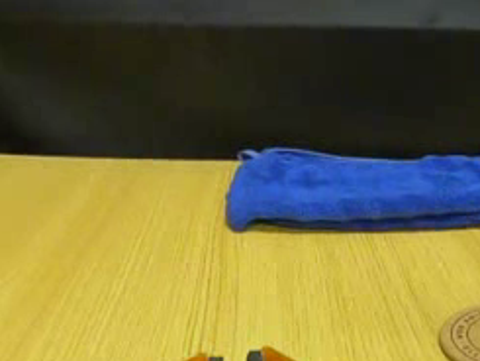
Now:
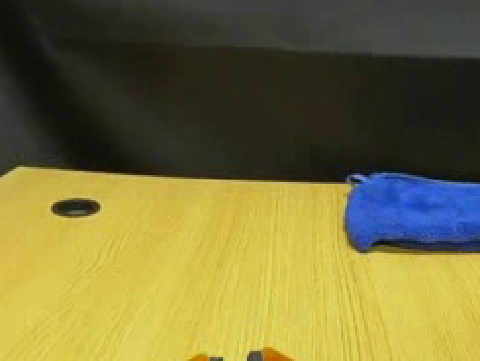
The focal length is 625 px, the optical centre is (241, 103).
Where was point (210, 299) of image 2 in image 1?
[72, 280]
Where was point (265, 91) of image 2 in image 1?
[155, 67]
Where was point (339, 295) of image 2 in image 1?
[203, 276]
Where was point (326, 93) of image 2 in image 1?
[216, 68]
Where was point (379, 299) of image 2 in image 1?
[242, 280]
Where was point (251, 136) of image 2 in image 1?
[145, 114]
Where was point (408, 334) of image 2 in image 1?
[263, 316]
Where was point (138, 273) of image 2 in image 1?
[5, 253]
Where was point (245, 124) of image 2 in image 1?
[138, 102]
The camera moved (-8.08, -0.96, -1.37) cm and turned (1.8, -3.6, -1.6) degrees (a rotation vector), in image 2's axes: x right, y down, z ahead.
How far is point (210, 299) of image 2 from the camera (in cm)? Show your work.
Match in image 1: (72, 280)
Lens distortion: too large to triangulate
Estimated depth ≈ 45.1 cm
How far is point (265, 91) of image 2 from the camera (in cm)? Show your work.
Match in image 1: (155, 67)
Lens distortion: too large to triangulate
Estimated depth ≈ 73.9 cm
